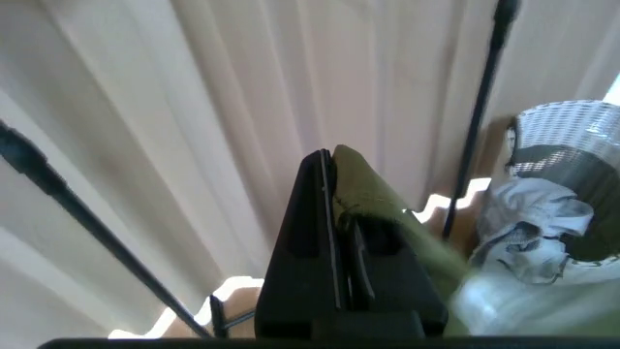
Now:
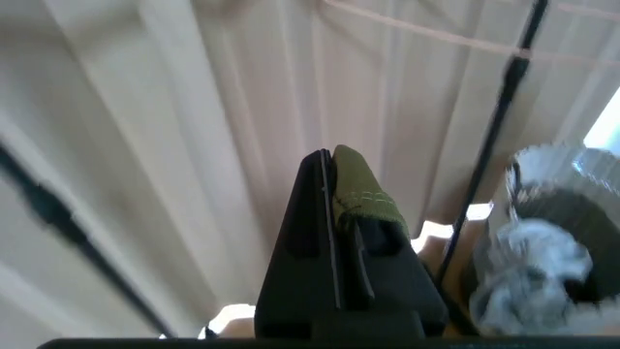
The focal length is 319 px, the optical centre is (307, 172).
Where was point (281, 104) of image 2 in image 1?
[261, 62]
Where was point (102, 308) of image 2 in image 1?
[107, 275]
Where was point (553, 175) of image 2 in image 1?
[565, 138]
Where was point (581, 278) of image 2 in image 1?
[582, 234]
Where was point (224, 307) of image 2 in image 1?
[227, 279]
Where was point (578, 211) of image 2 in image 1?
[594, 176]
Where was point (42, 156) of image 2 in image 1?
[25, 115]
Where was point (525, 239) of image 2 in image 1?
[523, 196]
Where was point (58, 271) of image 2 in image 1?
[60, 236]
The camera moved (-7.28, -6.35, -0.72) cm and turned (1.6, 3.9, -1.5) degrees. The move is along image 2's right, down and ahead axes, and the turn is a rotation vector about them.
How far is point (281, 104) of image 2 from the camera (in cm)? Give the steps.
Same point in image 1: (261, 62)
Lens distortion: small
Without the rotation = (261, 62) rotated by (-1.6, -3.9, 1.5) degrees = (242, 69)
Shift in x = 242 - 281 = -39 px
Pixels from centre = 242 - 307 = -65 px
Depth = (focal length * move right - pixels from centre * move ahead) / shift = (319 * (-7.28) - (-65) * (-0.72)) / (-39) = (-2322.32 - 46.8) / (-39) = -2369.12 / (-39) = 60.7 cm
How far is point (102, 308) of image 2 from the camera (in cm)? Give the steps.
Same point in image 1: (107, 275)
Lens distortion: small
Without the rotation = (107, 275) rotated by (-1.6, -3.9, 1.5) degrees = (70, 284)
Shift in x = 70 - 102 = -32 px
Pixels from centre = 70 - 307 = -237 px
Depth = (focal length * move right - pixels from centre * move ahead) / shift = (319 * (-7.28) - (-237) * (-0.72)) / (-32) = (-2322.32 - 170.64) / (-32) = -2492.96 / (-32) = 77.9 cm
